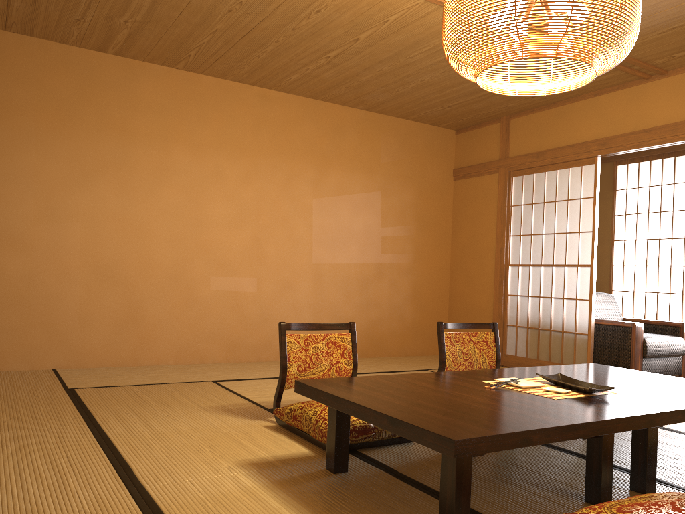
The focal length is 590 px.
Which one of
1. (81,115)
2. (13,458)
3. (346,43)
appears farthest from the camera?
(81,115)

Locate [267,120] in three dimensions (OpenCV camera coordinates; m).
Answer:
(-0.69, -1.36, 5.44)

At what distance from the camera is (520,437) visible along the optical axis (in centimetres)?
179

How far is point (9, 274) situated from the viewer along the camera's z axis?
4384 millimetres

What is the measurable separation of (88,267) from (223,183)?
4.36 feet

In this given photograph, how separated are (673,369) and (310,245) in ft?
11.5

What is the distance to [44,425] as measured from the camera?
2931 mm

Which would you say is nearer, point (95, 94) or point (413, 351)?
point (95, 94)

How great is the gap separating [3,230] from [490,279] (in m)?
4.37

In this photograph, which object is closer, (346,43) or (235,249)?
(346,43)

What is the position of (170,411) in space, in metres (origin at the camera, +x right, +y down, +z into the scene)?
(-0.97, 0.81, 3.34)

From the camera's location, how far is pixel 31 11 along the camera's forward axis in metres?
4.00

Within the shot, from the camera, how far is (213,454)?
260cm

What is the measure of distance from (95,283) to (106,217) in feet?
1.73

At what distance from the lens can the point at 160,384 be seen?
4134 millimetres

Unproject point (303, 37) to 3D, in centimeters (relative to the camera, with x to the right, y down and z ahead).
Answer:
(-28, -165, 424)

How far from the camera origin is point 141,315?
192 inches

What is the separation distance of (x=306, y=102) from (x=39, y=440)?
12.9 feet

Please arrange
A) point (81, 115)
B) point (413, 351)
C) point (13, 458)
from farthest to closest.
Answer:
point (413, 351), point (81, 115), point (13, 458)

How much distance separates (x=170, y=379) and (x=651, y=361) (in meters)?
4.06

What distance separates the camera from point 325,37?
4224 mm

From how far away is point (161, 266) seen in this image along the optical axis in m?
4.96

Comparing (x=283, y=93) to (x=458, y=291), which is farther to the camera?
(x=458, y=291)
